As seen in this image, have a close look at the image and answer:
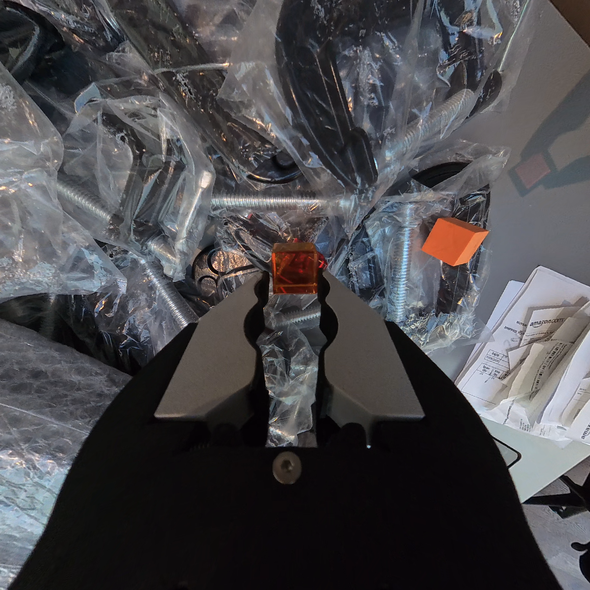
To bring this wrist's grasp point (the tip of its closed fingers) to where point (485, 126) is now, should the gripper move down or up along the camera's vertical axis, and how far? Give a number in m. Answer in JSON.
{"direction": "up", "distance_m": 0.107}

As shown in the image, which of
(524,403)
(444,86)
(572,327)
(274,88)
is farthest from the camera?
(524,403)

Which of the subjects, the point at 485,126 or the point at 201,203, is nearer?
the point at 201,203

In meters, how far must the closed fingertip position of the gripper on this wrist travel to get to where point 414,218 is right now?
0.093

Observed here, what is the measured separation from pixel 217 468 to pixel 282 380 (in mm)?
131

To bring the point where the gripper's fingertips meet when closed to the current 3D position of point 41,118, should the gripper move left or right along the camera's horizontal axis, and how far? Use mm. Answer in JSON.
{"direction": "left", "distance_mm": 125}

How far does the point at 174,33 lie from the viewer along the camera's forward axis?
11.5cm

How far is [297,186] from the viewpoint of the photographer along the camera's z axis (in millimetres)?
158

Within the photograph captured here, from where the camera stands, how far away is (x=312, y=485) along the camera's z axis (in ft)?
0.156

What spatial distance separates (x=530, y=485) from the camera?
0.302 meters

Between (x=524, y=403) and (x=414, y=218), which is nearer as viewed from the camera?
(x=414, y=218)

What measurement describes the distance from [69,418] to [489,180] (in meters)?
0.292

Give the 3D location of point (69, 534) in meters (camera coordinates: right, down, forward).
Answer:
(-0.041, 0.043, 0.045)

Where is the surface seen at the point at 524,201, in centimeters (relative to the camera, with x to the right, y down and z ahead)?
(18.1, -7.4, 19.5)

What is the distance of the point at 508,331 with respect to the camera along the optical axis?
0.752 ft

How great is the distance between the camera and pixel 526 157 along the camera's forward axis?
0.185 meters

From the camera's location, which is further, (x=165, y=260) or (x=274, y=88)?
(x=165, y=260)

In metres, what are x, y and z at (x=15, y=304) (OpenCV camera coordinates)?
(-0.208, 0.007, 0.184)

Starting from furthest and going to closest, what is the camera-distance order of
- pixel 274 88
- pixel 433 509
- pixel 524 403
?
1. pixel 524 403
2. pixel 274 88
3. pixel 433 509

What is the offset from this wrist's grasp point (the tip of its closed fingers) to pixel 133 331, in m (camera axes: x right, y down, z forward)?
(-0.118, 0.041, 0.028)

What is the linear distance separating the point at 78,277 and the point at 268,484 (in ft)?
0.539

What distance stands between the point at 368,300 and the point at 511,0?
16.9cm

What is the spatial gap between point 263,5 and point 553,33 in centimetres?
20.1

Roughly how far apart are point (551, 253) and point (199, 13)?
0.293 meters

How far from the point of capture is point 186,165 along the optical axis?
133 millimetres

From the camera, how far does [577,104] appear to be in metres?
0.175

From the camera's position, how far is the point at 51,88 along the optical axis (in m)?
0.134
